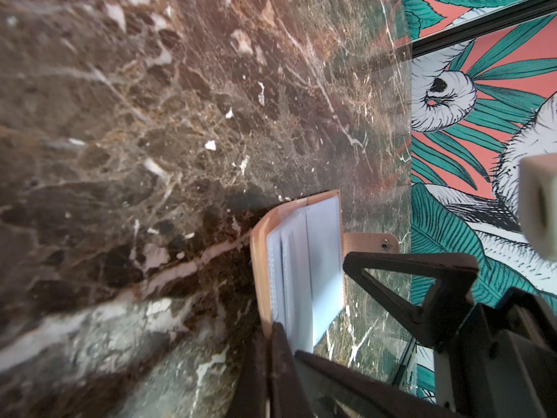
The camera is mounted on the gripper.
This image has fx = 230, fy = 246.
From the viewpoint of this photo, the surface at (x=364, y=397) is 9.0 cm away.
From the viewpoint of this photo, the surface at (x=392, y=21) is 44.0 cm away.
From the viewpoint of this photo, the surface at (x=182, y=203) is 9.6 cm away.
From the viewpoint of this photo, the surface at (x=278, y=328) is 8.8 cm away.
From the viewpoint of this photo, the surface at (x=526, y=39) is 57.0 cm away.
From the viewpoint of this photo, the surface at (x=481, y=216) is 60.1 cm away.
